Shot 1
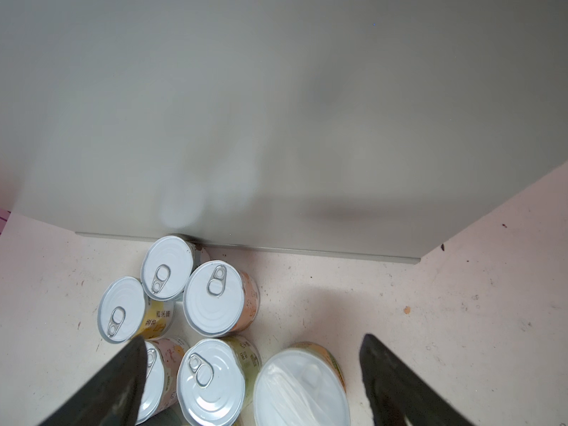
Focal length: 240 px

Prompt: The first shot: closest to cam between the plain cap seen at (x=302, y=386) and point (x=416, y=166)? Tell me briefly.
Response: Point (x=416, y=166), by the look of it.

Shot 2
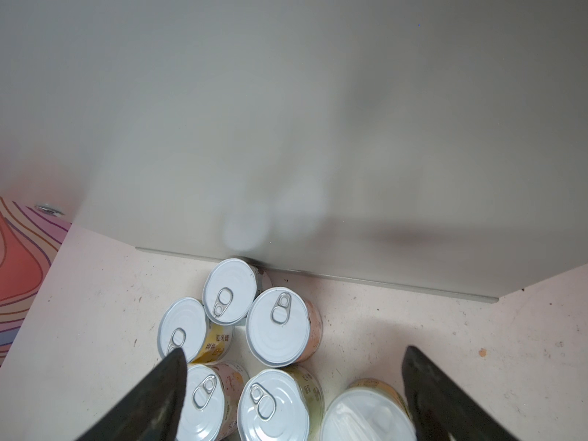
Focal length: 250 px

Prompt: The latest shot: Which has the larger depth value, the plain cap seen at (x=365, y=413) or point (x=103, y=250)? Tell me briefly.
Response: Point (x=103, y=250) is further away.

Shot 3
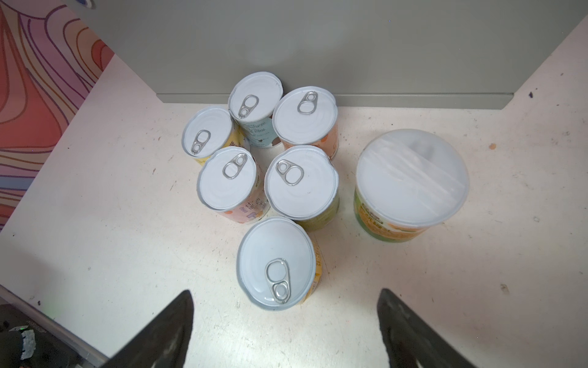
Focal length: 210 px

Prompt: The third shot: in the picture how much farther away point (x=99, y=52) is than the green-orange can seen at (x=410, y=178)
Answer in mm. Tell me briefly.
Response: Point (x=99, y=52) sits 427 mm further back.

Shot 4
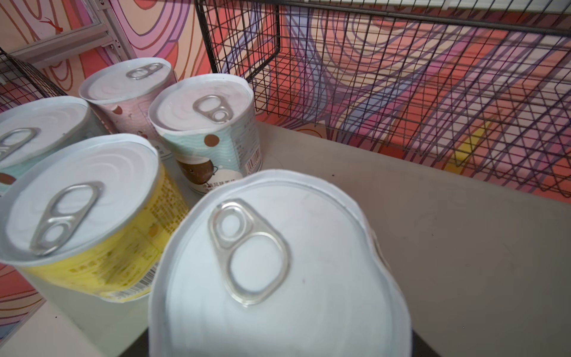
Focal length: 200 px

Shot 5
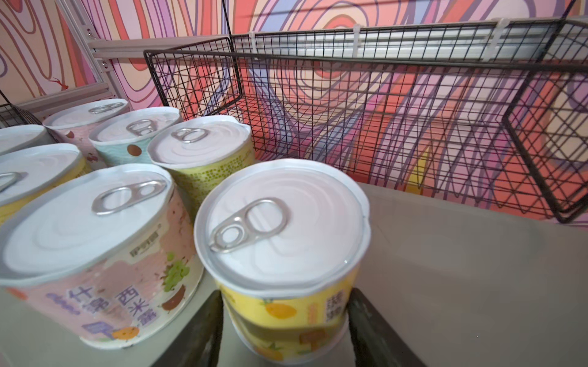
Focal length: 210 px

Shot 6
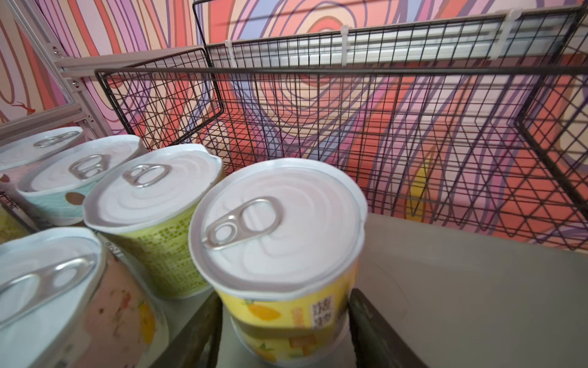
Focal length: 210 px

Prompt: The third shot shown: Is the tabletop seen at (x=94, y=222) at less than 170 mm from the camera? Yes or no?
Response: no

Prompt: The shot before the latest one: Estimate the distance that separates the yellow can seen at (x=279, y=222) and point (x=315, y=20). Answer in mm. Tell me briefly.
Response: Roughly 327 mm in a straight line.

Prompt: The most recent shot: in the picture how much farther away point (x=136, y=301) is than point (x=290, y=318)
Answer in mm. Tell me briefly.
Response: Around 29 mm, I think.

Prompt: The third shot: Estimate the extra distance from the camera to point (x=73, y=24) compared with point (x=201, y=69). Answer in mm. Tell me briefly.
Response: Around 215 mm, I think.

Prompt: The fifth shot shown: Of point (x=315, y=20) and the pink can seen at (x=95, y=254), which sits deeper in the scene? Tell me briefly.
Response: Point (x=315, y=20), it's more distant.

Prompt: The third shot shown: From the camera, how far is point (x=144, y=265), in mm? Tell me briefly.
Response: I'd estimate 293 mm.

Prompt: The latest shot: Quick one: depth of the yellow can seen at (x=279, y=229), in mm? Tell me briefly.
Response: Its depth is about 82 mm.

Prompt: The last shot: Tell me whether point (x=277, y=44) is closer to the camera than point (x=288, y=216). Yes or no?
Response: no

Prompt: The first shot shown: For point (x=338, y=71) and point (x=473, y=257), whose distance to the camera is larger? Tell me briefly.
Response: I'd go with point (x=473, y=257).

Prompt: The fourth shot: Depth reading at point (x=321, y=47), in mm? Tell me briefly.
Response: About 320 mm from the camera.

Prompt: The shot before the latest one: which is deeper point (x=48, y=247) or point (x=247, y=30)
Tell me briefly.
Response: That's point (x=247, y=30).

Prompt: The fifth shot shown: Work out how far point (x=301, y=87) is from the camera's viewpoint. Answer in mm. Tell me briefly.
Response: I'd say 361 mm.

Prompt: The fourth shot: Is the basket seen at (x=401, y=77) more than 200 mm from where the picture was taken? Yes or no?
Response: yes

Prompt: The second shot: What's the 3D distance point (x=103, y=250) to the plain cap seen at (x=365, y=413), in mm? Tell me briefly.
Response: 551 mm

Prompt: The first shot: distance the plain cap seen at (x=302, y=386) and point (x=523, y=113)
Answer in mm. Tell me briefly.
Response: Approximately 200 mm.

